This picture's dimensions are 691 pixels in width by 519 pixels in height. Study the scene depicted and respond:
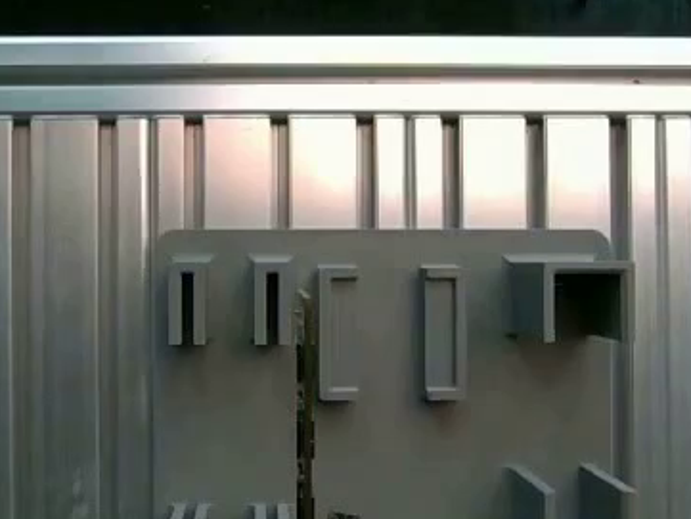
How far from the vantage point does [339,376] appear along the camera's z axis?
0.334 m

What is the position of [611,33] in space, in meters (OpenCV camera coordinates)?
(0.410, -0.352, 1.227)

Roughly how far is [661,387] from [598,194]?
9.4cm

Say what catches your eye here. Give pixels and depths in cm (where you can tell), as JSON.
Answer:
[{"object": "grey fixture plate", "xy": [391, 412], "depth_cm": 34.6}, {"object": "ram", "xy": [305, 391]}]

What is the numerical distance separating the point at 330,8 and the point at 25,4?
45.9 centimetres

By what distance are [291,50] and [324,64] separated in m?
0.016

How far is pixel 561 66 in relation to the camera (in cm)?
36.1

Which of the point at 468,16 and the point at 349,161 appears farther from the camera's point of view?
the point at 468,16

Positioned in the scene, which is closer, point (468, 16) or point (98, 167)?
point (98, 167)

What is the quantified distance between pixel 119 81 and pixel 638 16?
1098mm

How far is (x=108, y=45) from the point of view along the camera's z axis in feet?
1.091

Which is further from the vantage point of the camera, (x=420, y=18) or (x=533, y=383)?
(x=420, y=18)

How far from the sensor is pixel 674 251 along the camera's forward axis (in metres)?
0.371

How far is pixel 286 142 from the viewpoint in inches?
13.74

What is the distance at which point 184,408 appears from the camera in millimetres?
335

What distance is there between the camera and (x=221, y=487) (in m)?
0.337

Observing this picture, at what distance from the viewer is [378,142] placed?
1.156ft

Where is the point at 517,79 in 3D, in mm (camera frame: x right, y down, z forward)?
(79, -84, 363)
